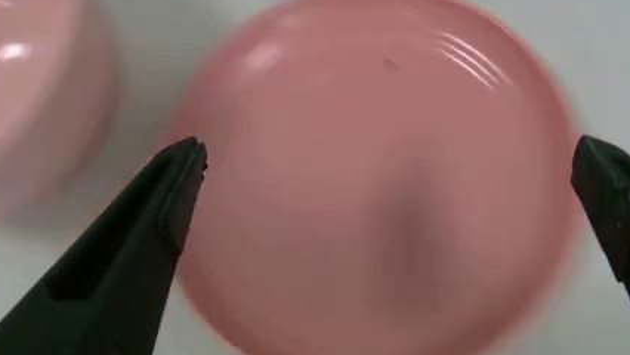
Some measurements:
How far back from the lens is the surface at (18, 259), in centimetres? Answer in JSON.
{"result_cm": 23.7}

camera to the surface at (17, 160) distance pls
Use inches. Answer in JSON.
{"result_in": 6.9}

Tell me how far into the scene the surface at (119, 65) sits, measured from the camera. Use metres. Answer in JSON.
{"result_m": 0.261}

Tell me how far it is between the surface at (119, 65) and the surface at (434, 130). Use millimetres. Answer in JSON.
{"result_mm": 167}

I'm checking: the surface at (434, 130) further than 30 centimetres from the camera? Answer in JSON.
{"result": false}

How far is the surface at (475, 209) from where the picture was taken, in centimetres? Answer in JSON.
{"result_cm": 20.3}

